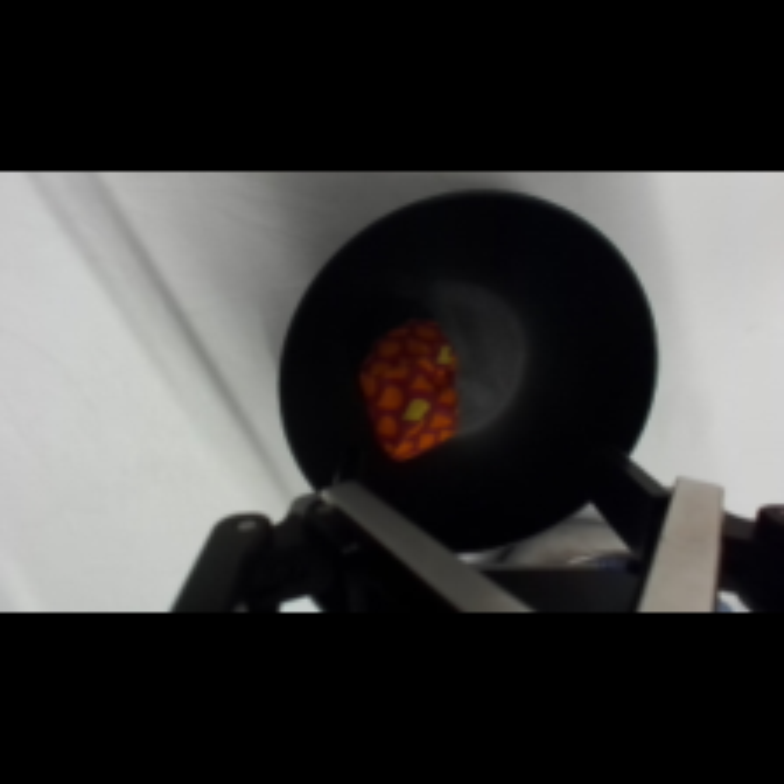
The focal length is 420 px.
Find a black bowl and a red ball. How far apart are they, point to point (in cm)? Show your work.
Black bowl: at (579, 316), depth ≈ 21.8 cm
Red ball: at (411, 390), depth ≈ 23.1 cm
Gap across the image ≈ 9.4 cm
Depth gap = 23.1 - 21.8 = 1.3 cm
Distance = √(gap across the image² + depth gap²) = √(9.4² + 1.3²) = 9.5 cm
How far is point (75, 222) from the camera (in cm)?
22.0
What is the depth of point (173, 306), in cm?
23.5
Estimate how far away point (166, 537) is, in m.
0.28
